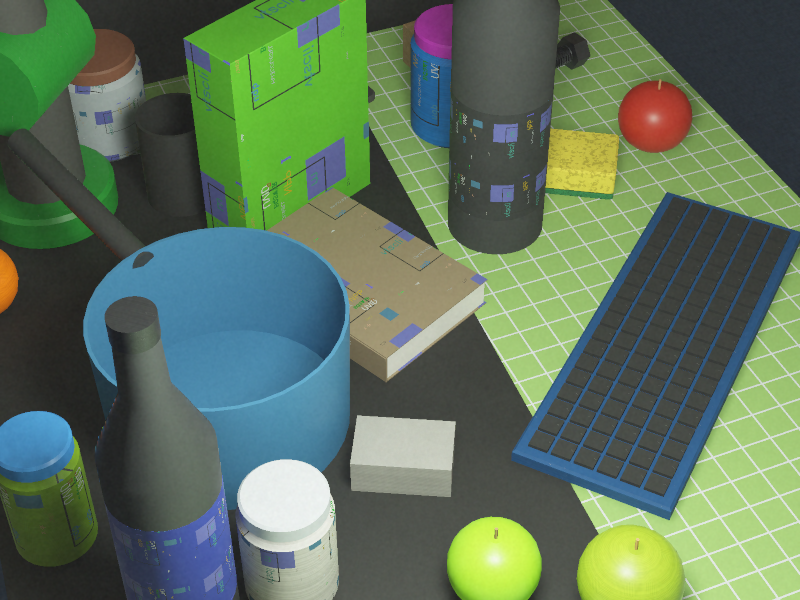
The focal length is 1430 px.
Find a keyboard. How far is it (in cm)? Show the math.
Position in the image: (660, 355)
Opposite edges: (593, 316), (733, 382)
Size in the image = √((733 − 593)² + (382 − 316)²) = 155 px
Physical size ≈ 13.1 cm
Depth = focal length × physical size ÷ size in the image = 1430 × 13.1 ÷ 155 = 120.9 cm
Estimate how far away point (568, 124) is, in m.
1.444
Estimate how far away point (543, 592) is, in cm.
103.4
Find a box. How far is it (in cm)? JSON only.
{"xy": [279, 107], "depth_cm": 122.0}
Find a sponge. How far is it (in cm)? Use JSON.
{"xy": [582, 164], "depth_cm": 134.7}
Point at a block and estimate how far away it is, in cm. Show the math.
Position in the image: (403, 456)
Opposite edges: (352, 453), (453, 459)
Size in the image = √((453 − 352)² + (459 − 453)²) = 101 px
Physical size ≈ 7.7 cm
Depth = focal length × physical size ÷ size in the image = 1430 × 7.7 ÷ 101 = 109.0 cm
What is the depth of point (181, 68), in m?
1.717
